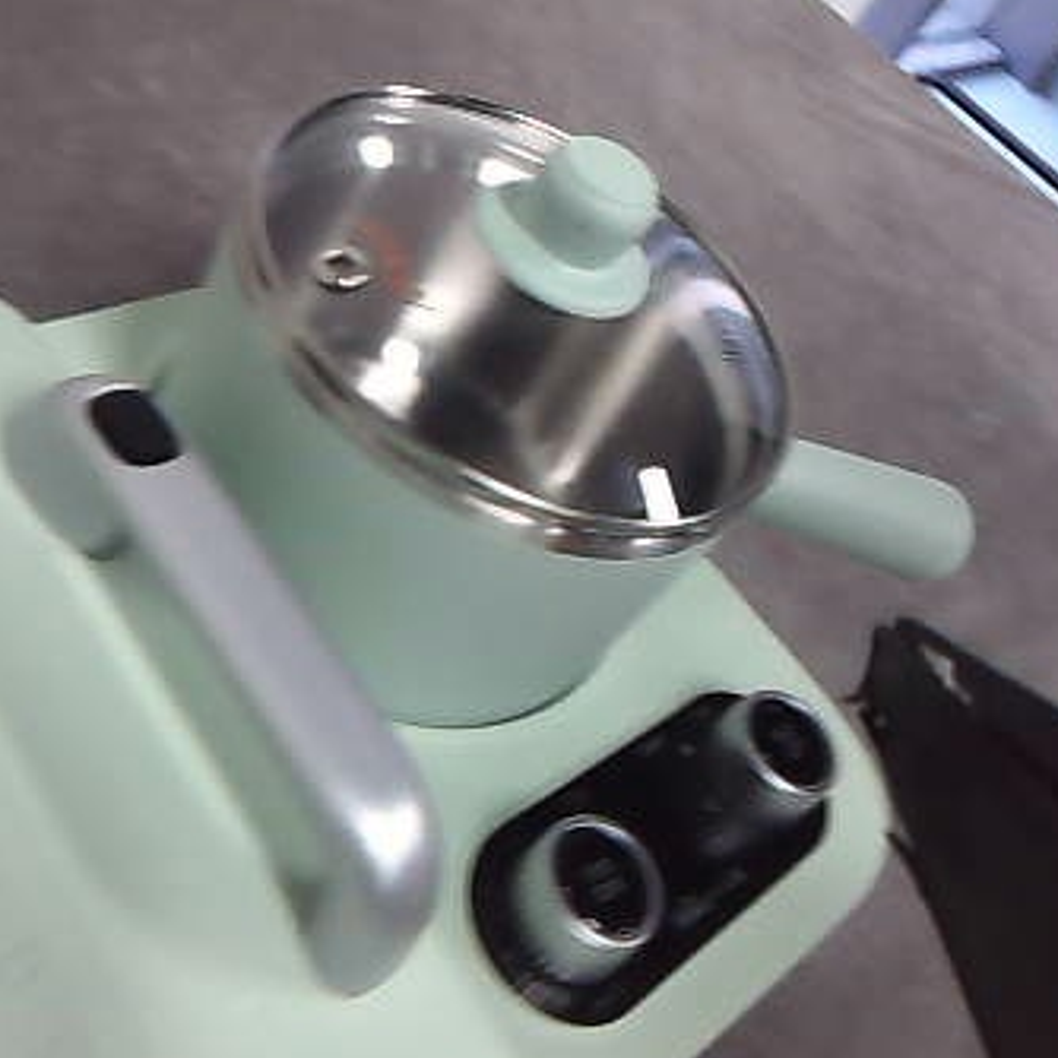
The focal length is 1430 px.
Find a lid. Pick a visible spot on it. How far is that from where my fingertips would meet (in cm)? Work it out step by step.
Where the fingertips would meet: pixel (428, 673), depth: about 12.3 cm
Lid: pixel (479, 286), depth: about 35.0 cm
Forward = object depth - fingertip depth = 35.0 - 12.3 = 22.7 cm
Right of the fingertips: about 1.4 cm
Down from the fingertips: about -4.0 cm
Distance = sqrt(forward^2 + right^2 + down^2) = sqrt(22.7^2 + 1.4^2 + (-4.0)^2) = 23.1 cm
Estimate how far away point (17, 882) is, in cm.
27.2
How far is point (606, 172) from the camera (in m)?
0.353
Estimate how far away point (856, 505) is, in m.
0.421
